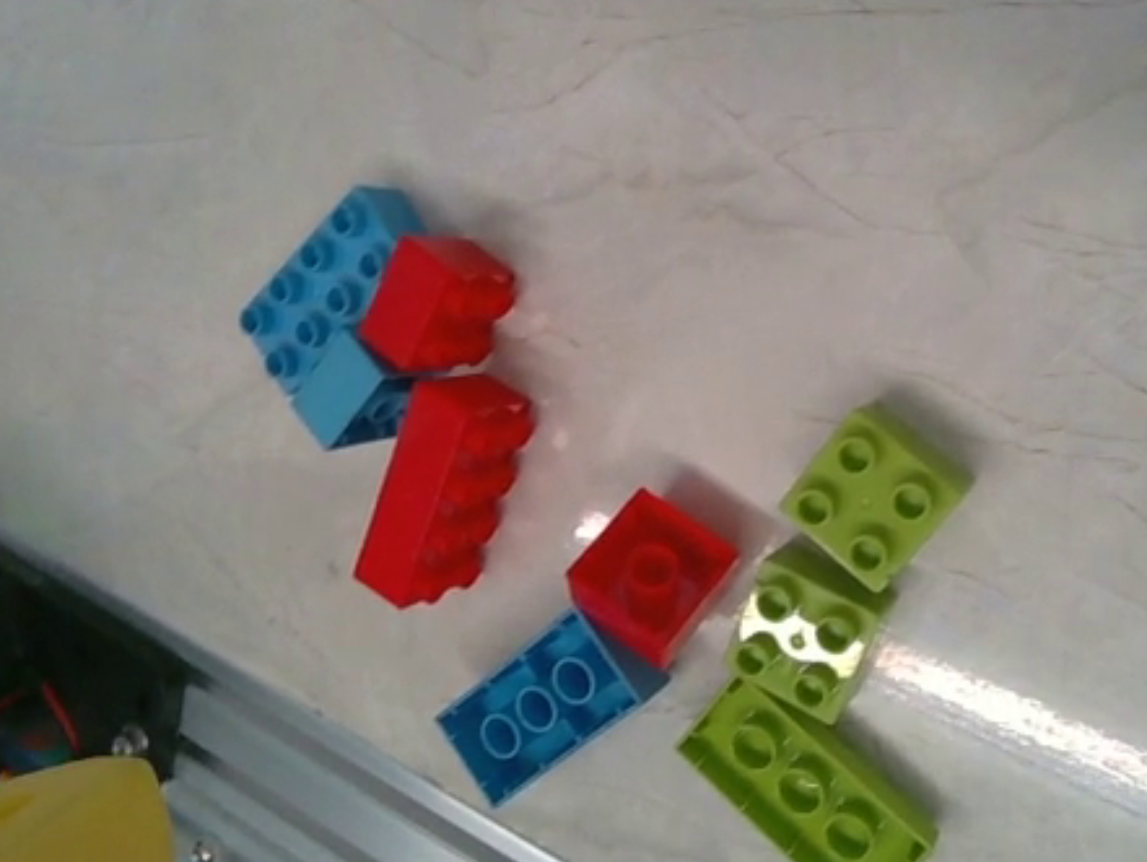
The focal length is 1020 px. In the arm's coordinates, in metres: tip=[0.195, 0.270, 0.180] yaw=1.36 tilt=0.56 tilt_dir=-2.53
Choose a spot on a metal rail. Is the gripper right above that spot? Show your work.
Metal rail: pixel (227, 832)
Where the gripper would land: (950, 522)
Offset right in the image: about -0.264 m
Offset up in the image: about -0.140 m
Image right, in the arm's axes = (cos(yaw), sin(yaw)) = (cos(1.36), sin(1.36)) = (0.209, 0.978)
Image up, in the arm's axes = (-sin(yaw), cos(yaw)) = (-0.978, 0.209)
Move = offset right * image right + offset up * image up = -0.264 * (0.209, 0.978) + (-0.140) * (-0.978, 0.209) = (0.082, -0.287) m
Target = tip + move = (0.195, 0.270) + (0.082, -0.287) = (0.277, -0.017) m
Distance to move = sqrt(0.082^2 + (-0.287)^2) = 0.298 m
Lined up (within 0.02 m)? 0.298 >= 0.02, so no
